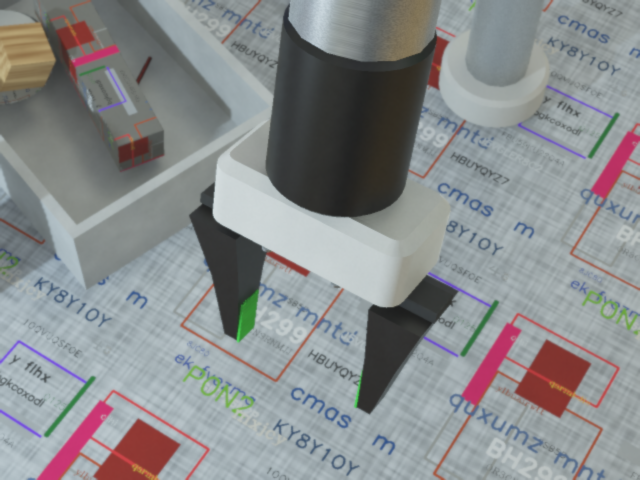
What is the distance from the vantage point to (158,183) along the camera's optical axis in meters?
0.969

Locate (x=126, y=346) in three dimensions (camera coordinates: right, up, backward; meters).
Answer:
(-0.149, -0.082, -0.977)

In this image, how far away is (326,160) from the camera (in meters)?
0.475

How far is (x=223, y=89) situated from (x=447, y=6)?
24.1 cm

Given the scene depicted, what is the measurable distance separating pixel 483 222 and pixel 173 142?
270mm

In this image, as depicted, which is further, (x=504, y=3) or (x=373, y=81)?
(x=504, y=3)

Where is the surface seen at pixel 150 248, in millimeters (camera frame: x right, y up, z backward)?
(-136, -7, -1024)

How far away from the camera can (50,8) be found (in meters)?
1.081

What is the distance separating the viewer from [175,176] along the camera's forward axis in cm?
97.3

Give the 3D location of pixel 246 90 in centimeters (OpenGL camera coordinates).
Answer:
(-6.0, 12.1, -103.3)

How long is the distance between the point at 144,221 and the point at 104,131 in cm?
10.0

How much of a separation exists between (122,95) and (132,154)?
5.0 centimetres

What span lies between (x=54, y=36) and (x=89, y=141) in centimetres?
9.5

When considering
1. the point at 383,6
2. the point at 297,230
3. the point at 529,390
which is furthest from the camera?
the point at 529,390

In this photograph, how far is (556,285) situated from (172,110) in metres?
0.359

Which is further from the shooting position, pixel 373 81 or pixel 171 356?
pixel 171 356

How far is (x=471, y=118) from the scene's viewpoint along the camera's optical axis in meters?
1.094

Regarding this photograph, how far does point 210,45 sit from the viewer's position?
1.044 meters

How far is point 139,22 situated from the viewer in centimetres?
114.8

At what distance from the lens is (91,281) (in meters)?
0.999

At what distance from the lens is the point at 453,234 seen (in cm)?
104.0

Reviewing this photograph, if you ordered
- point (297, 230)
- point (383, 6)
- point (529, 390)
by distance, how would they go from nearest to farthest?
1. point (383, 6)
2. point (297, 230)
3. point (529, 390)
